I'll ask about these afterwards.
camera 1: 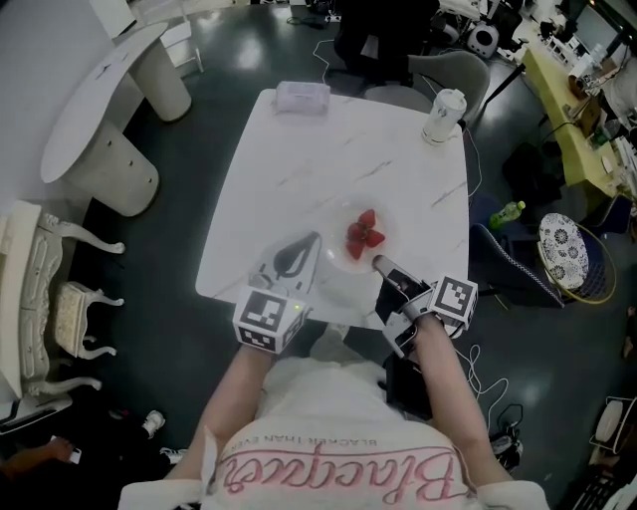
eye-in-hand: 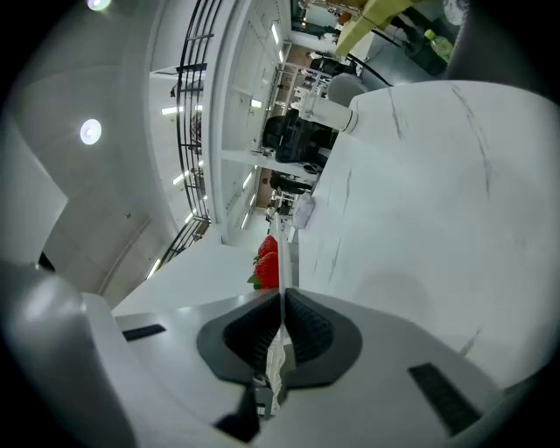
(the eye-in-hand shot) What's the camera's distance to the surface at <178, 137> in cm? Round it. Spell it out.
Two hundred fifty-seven centimetres
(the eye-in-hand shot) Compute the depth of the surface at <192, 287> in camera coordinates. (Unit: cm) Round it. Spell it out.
One hundred fifty centimetres
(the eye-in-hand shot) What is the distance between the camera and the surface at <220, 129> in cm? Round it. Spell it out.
Two hundred thirty-nine centimetres
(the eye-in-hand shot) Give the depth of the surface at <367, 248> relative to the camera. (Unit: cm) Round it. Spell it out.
Twenty-two centimetres
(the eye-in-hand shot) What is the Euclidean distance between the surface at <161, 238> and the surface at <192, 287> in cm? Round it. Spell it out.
Five hundred seventy-six centimetres
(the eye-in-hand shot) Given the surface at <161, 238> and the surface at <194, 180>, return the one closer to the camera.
The surface at <194, 180>
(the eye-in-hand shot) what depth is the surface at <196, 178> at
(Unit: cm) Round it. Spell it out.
Three hundred sixty-two centimetres
